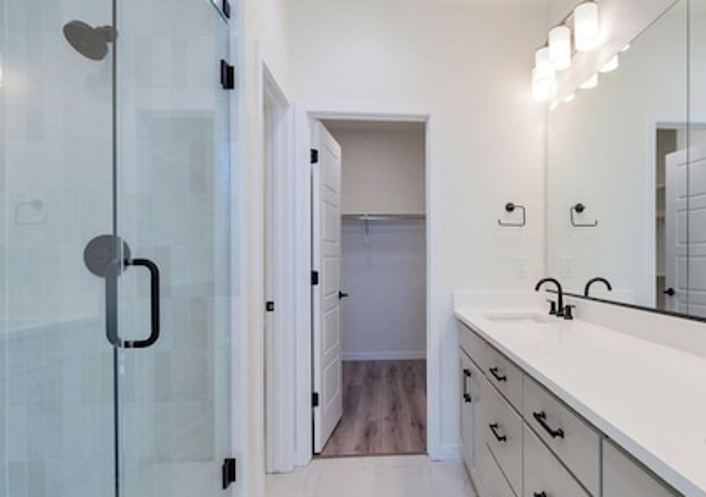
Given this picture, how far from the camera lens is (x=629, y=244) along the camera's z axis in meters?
1.82

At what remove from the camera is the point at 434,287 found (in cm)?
266

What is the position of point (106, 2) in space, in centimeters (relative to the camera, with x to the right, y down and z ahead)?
(-85, -88, 187)

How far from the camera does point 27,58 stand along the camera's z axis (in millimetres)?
2029

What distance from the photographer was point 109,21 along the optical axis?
1834 millimetres

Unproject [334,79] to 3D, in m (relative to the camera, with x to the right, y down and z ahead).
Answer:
(-0.07, -1.00, 2.80)

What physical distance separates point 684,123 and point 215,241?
1.86 m

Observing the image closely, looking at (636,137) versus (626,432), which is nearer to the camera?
(626,432)

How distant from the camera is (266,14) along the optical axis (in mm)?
2341

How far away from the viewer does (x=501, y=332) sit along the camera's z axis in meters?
1.77

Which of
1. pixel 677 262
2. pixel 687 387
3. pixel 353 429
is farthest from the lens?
pixel 353 429

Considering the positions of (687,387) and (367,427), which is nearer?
(687,387)

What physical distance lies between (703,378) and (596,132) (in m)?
1.48

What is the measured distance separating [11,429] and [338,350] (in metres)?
1.79

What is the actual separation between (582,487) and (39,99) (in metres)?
2.29

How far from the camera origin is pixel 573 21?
228 cm

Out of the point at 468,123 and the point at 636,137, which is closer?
the point at 636,137

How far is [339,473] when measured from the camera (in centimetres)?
249

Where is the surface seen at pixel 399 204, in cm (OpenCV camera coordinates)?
(60, -49, 515)

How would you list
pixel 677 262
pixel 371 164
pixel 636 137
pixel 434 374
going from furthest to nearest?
pixel 371 164 → pixel 434 374 → pixel 636 137 → pixel 677 262

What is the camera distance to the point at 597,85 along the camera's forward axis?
6.86 ft

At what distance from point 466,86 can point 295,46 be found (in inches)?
41.3

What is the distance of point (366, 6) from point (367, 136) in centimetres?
240
